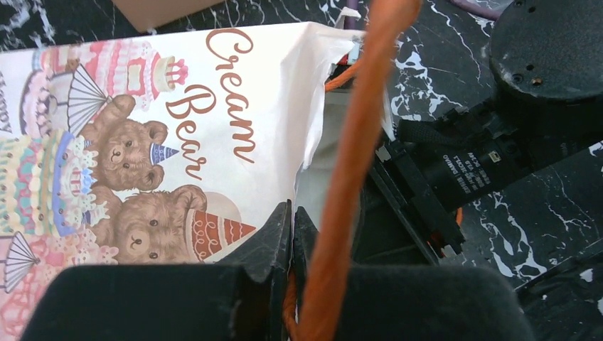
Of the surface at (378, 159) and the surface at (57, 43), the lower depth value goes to the surface at (378, 159).
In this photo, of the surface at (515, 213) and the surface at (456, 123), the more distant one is the surface at (515, 213).
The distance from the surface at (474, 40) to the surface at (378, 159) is 9.1 inches.
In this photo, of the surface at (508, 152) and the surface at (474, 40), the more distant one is the surface at (474, 40).
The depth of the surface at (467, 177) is 7.6 inches.
